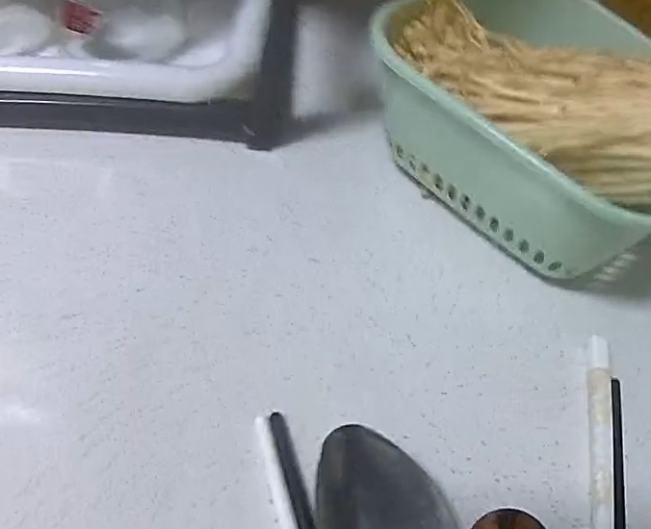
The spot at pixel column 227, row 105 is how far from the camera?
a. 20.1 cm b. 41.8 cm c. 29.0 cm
c.
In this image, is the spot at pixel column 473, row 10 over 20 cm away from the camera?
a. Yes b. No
a.
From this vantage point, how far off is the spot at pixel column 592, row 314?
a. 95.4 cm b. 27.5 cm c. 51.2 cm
b.
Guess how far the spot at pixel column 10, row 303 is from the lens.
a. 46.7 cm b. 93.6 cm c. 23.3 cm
c.
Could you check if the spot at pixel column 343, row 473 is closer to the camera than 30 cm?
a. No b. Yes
b.
